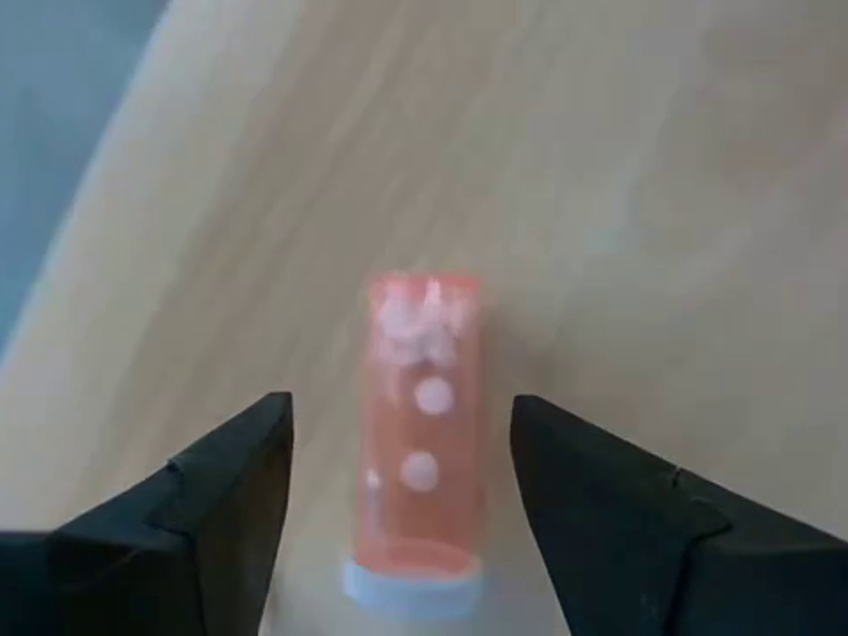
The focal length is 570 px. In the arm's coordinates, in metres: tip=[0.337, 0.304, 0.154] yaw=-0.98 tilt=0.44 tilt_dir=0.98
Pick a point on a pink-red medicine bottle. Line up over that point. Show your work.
Pink-red medicine bottle: at (419, 442)
Where the gripper would land: (416, 418)
Offset right in the picture ≈ 0.001 m
Offset up in the picture ≈ -0.006 m
Picture right, in the arm's axes = (cos(yaw), sin(yaw)) = (cos(-0.98), sin(-0.98)) = (0.557, -0.830)
Picture up, in the arm's axes = (-sin(yaw), cos(yaw)) = (0.830, 0.557)
Move = offset right × picture right + offset up × picture up = 0.001 × (0.557, -0.830) + (-0.006) × (0.830, 0.557) = (-0.004, -0.004) m
Goal = tip + move = (0.337, 0.304) + (-0.004, -0.004) = (0.333, 0.300) m
Distance to move = √((-0.004)² + (-0.004)²) = 0.006 m
Lined up already (within 0.02 m)? 0.006 < 0.02, so yes
